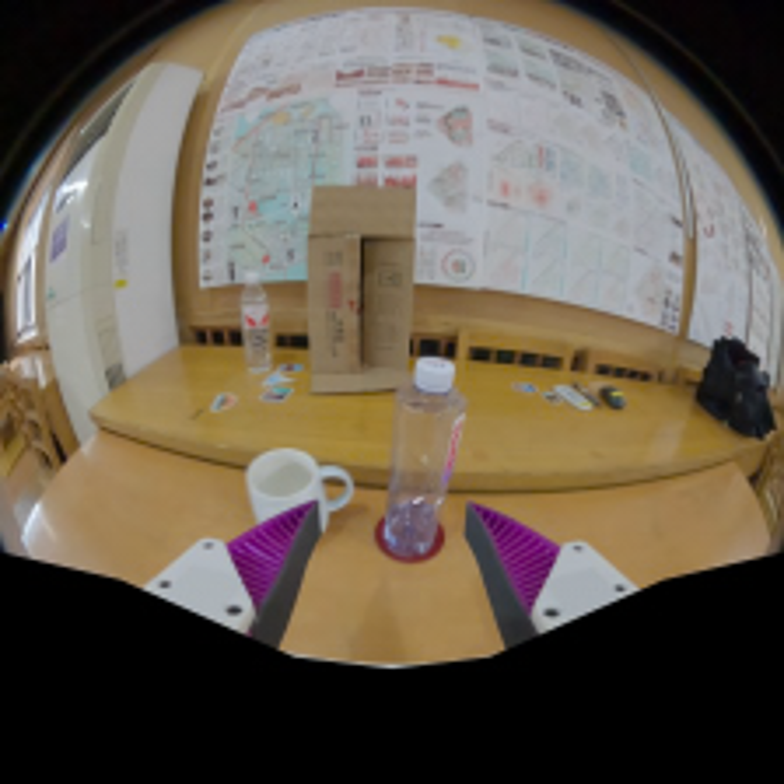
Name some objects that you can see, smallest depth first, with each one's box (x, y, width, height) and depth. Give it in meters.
clear plastic bottle: [382, 357, 84, 203]; 0.235 m
white mug: [245, 448, 109, 84]; 0.350 m
small card: [210, 392, 28, 21]; 0.537 m
small card: [259, 385, 35, 17]; 0.575 m
brown cardboard box: [308, 186, 108, 206]; 0.578 m
clear plastic bottle: [242, 270, 31, 101]; 0.587 m
wooden chair: [458, 329, 116, 42]; 0.805 m
wooden chair: [574, 350, 88, 32]; 0.806 m

